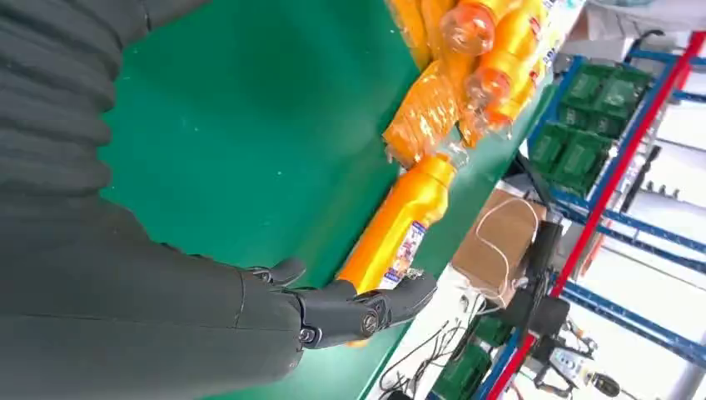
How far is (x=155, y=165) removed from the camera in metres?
0.252

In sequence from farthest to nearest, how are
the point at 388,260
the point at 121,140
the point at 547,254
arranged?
the point at 547,254, the point at 388,260, the point at 121,140

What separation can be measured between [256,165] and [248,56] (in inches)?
3.54

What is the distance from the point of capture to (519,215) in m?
0.767

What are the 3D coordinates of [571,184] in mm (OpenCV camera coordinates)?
(1357, -113, 2224)

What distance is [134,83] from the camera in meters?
0.223

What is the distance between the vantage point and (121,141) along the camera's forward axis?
230 millimetres

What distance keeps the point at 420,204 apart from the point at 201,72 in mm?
285

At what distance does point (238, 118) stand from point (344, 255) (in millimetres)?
246

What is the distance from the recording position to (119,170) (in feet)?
0.773

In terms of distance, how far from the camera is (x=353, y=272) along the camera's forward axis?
1.421ft

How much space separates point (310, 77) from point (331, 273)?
255 mm

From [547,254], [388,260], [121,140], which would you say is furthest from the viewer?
[547,254]

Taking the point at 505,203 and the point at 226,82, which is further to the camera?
the point at 505,203

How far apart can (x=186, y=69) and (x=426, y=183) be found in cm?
29.6

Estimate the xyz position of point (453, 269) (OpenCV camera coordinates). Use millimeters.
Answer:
(222, 148, 799)

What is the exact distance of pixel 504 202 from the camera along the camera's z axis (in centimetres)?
78.5

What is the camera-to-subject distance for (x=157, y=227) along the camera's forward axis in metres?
0.272

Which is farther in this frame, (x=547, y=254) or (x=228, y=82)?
(x=547, y=254)

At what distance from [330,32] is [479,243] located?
59.2 centimetres

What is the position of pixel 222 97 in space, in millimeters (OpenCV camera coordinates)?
(-98, -79, 269)

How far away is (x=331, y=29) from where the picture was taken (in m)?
0.317
